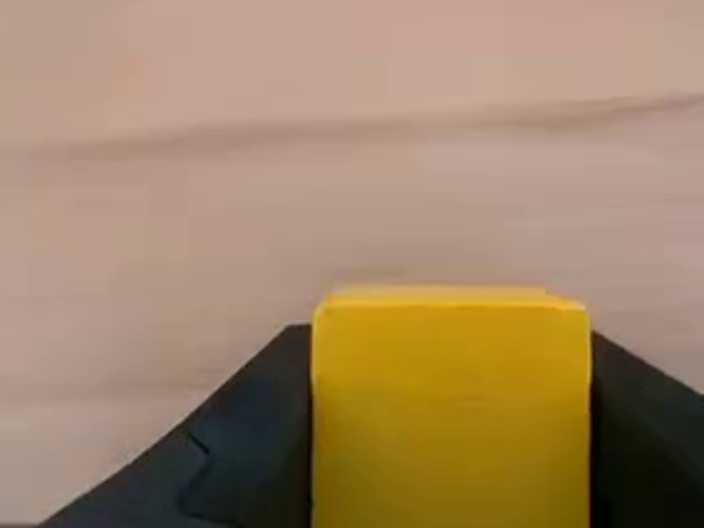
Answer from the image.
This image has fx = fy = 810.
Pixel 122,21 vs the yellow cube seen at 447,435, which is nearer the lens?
the yellow cube seen at 447,435

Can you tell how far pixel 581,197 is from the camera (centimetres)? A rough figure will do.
14cm

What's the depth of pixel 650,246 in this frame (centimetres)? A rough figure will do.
14cm

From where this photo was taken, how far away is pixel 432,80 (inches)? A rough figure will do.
6in

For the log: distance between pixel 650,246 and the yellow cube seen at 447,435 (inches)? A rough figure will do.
3in

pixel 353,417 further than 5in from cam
no

